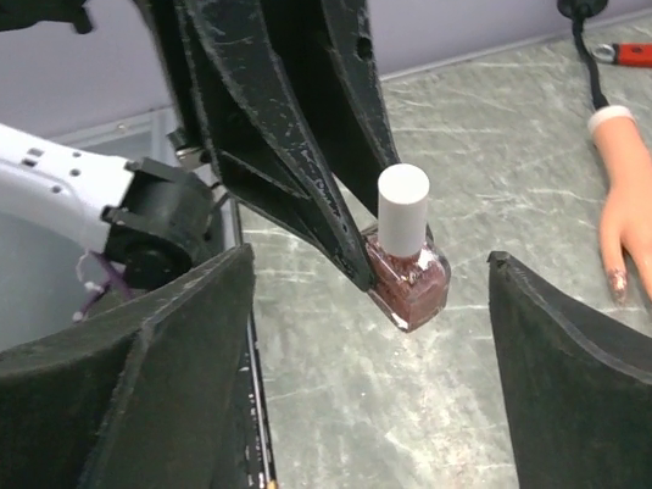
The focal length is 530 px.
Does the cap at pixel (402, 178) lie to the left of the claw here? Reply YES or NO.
NO
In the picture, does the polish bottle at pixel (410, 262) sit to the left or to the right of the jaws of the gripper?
Right
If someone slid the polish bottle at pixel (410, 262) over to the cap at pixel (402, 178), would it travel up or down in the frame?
Up
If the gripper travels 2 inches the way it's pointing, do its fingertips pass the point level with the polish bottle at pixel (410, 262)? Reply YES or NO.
YES
